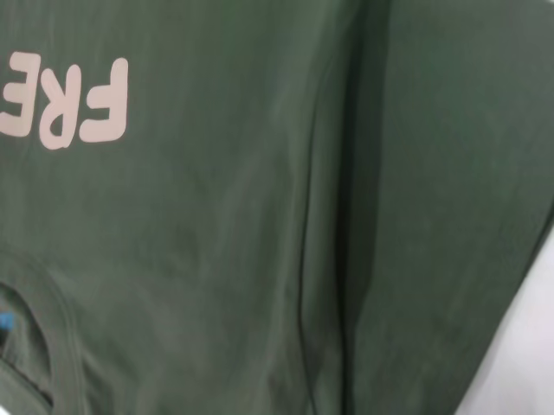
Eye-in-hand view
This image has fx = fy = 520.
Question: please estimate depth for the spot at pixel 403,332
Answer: 21.4 cm.

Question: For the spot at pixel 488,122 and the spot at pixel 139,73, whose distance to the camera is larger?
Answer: The spot at pixel 139,73.

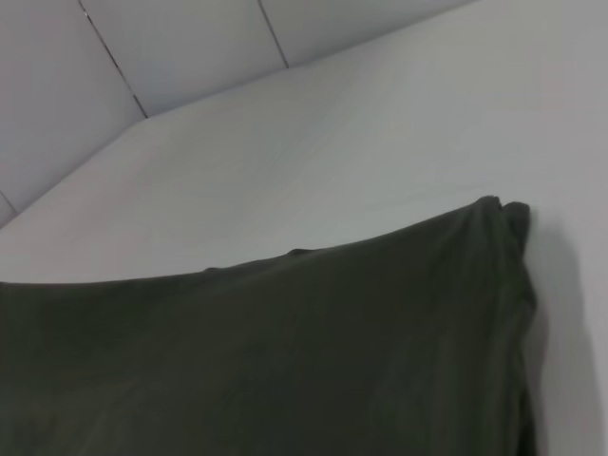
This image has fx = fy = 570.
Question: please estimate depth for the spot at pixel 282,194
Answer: 57.4 cm.

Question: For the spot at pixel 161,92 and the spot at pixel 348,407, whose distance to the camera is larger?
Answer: The spot at pixel 161,92.

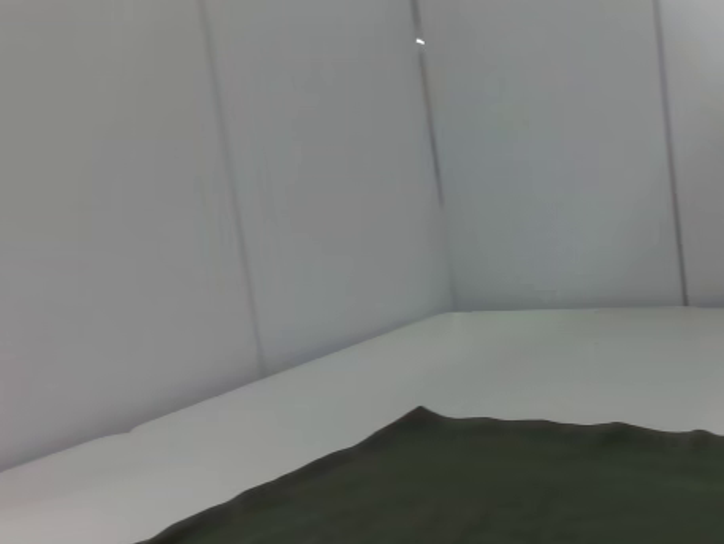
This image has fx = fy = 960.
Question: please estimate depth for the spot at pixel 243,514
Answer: 70.6 cm.

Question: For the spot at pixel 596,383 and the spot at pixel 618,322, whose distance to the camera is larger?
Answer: The spot at pixel 618,322.

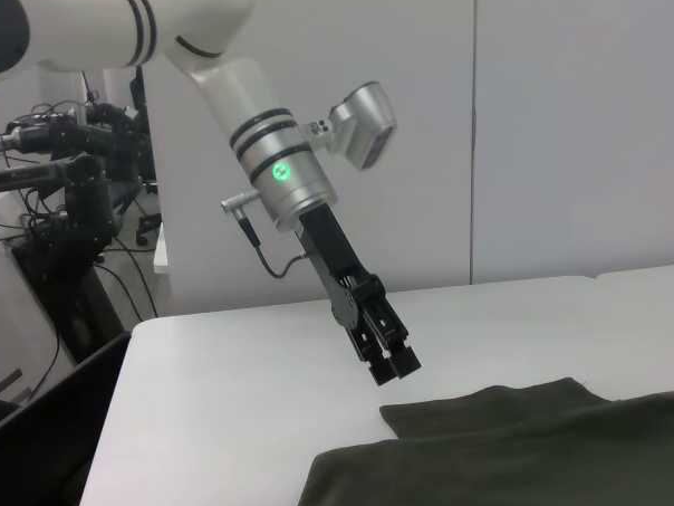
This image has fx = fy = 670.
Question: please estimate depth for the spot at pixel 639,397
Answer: 58.7 cm.

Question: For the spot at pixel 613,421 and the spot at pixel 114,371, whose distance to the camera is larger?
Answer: The spot at pixel 114,371.

